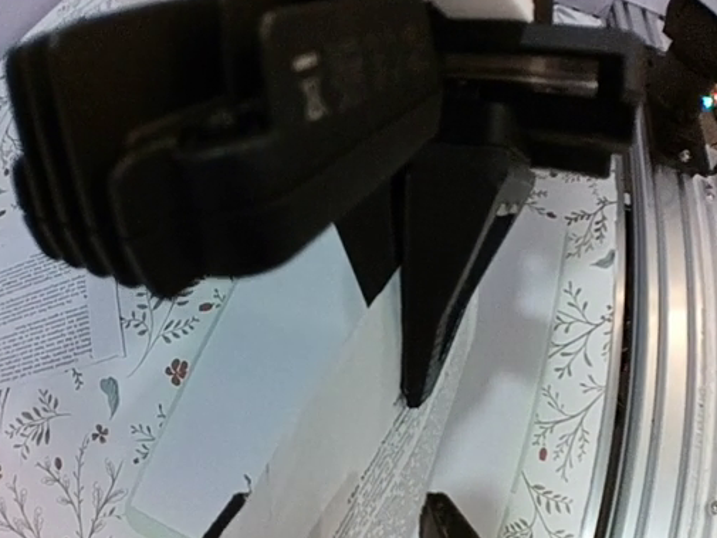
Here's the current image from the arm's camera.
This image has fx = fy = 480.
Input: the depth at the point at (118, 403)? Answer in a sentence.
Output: The estimated depth of the point at (118, 403) from the camera is 281 millimeters.
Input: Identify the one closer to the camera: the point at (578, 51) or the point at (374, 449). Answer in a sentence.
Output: Out of the point at (578, 51) and the point at (374, 449), closest to the camera is the point at (578, 51).
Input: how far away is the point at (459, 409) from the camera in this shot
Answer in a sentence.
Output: The point at (459, 409) is at a depth of 286 millimeters.
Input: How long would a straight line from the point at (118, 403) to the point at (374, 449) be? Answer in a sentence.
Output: The vector from the point at (118, 403) to the point at (374, 449) has a length of 229 millimeters.
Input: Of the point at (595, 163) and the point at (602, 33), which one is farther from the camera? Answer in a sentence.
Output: Of the two, the point at (602, 33) and the point at (595, 163), the farther is the point at (595, 163).
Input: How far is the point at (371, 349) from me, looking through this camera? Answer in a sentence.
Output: The distance between the lens and the point at (371, 349) is 111 millimeters.
